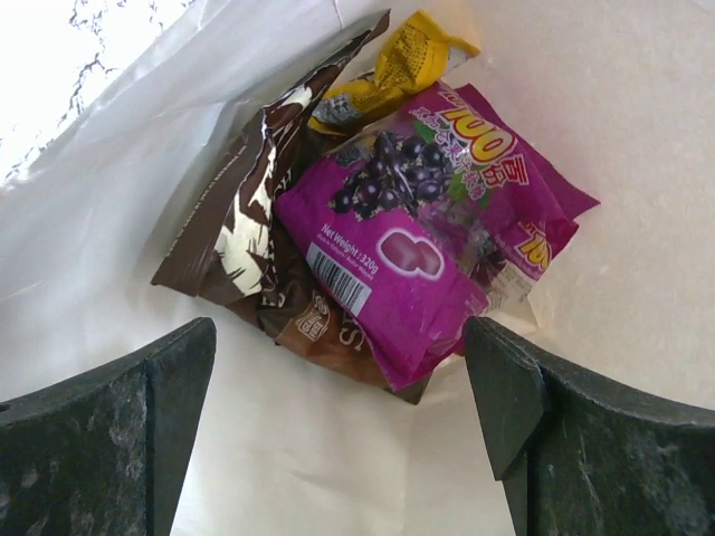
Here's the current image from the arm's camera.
What's the sideways correction so the jaws line up with the dark brown packet near (235, 240)? A rough figure will do. Say it as you would aloud.
Four centimetres to the left
What's the sideways correction so the jaws line up with the magenta-purple packet near (425, 252)? A rough figure will do. Say it as you would aloud.
Four centimetres to the right
What's the sideways correction so the jaws line up with the yellow packet near (408, 63)? A rough figure will do. Say it as you would aloud.
Four centimetres to the right
How far is the dark brown packet near (235, 240) in front of your fingers, counting only the direction they point? A rough figure will do. Say it as you would aloud.
Five centimetres
Would a 10 centimetres advance of the TCP along its approach vector fall short of the yellow packet near (408, 63)?
Yes
